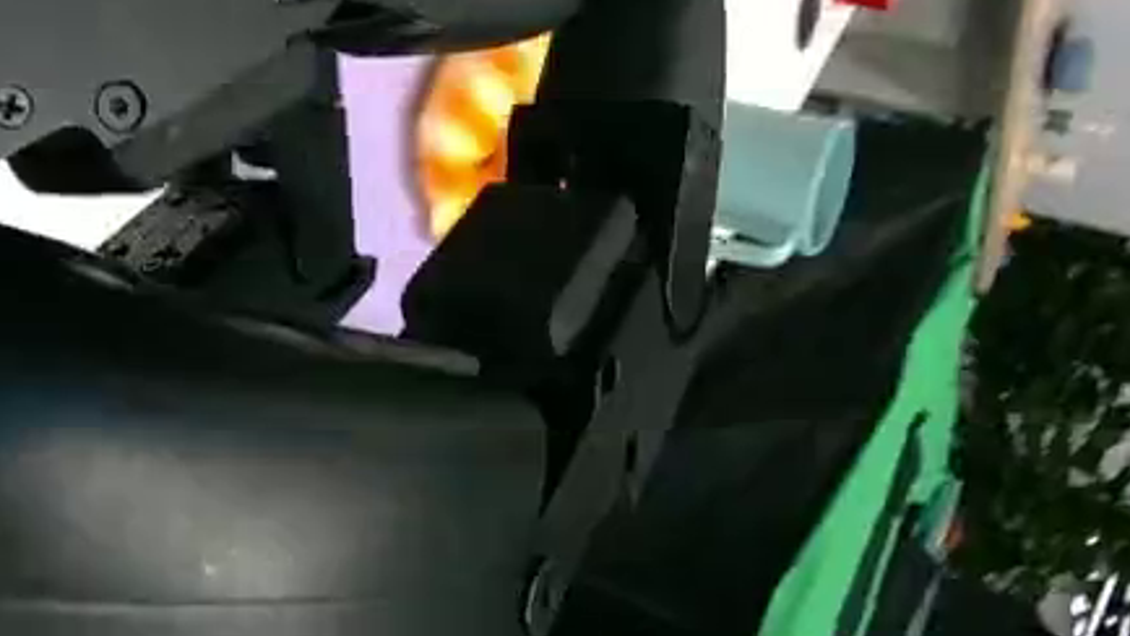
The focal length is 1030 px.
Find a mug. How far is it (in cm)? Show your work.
Pixel: (787, 162)
Edges: (771, 266), (792, 114)
Size in pixels = √((792 − 771)² + (266 − 114)²) = 153 px
Actual size ≈ 8.8 cm
Distance from the camera = focal length × actual size / size in pixels = 1030 × 8.8 / 153 = 59.2 cm
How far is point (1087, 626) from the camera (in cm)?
430.2
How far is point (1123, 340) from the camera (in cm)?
412.6
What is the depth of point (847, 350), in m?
1.024
